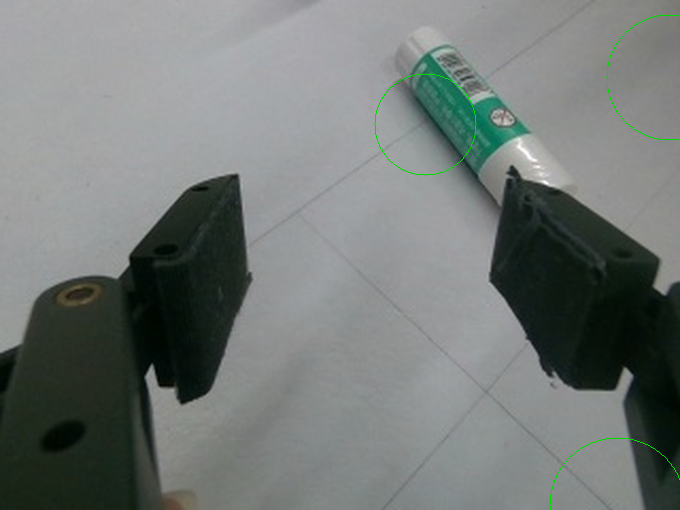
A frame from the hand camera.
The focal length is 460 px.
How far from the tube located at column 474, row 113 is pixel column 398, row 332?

approx. 8.9 centimeters

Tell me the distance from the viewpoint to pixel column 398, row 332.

approx. 15.5 centimeters

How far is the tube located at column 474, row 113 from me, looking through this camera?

approx. 17.7 centimeters

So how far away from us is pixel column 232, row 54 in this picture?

approx. 22.2 centimeters

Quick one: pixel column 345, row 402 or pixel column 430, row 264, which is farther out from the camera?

pixel column 430, row 264

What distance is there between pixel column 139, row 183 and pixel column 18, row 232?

approx. 4.5 centimeters

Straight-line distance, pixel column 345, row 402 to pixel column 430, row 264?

approx. 5.9 centimeters

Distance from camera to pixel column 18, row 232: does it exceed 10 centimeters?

yes

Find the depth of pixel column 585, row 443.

approx. 14.0 centimeters

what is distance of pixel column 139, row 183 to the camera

approx. 18.0 centimeters

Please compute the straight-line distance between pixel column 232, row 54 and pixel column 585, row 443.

approx. 21.6 centimeters

